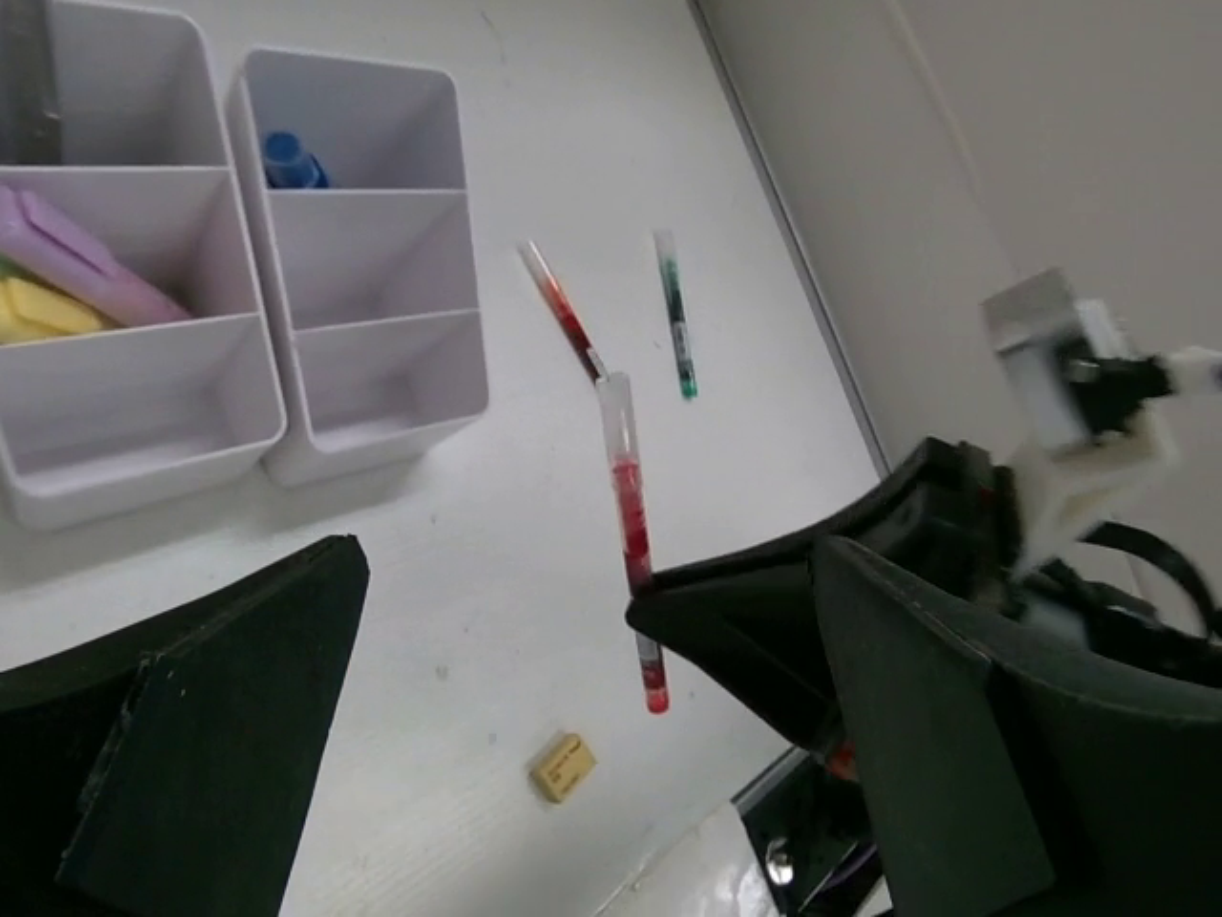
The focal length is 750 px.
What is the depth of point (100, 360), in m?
0.276
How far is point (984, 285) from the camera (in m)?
0.674
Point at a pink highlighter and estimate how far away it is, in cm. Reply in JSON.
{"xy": [88, 258], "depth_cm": 25.7}
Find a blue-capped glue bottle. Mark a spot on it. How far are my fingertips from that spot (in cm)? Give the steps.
Where the fingertips would meet: at (587, 550), depth: about 14.9 cm
Blue-capped glue bottle: at (289, 159), depth: about 28.9 cm
Forward = object depth - fingertip depth = 28.9 - 14.9 = 14.0 cm
Right of the fingertips: about -12.2 cm
Down from the fingertips: about -13.7 cm
Distance = sqrt(forward^2 + right^2 + down^2) = sqrt(14.0^2 + (-12.2)^2 + (-13.7)^2) = 23.1 cm
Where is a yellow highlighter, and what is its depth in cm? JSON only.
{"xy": [27, 308], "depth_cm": 24.5}
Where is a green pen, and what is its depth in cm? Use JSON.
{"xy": [676, 316], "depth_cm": 58.2}
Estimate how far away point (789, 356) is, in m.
0.665
